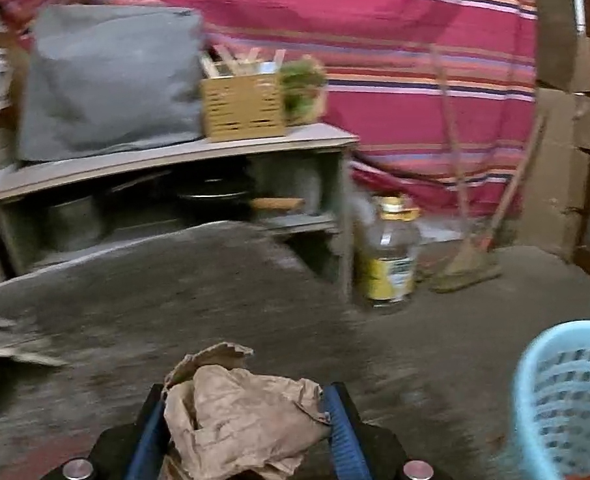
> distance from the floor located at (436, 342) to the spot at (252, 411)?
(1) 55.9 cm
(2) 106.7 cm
2
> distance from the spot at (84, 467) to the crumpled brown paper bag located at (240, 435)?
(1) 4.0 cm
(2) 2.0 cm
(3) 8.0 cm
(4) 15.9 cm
1
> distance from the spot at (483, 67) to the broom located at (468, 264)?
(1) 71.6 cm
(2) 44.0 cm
1
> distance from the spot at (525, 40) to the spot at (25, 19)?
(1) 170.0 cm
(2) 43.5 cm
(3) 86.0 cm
1
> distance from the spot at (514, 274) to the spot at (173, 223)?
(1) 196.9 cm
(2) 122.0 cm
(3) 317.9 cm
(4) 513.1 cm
2
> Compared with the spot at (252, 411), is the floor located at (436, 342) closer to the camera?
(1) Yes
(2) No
2
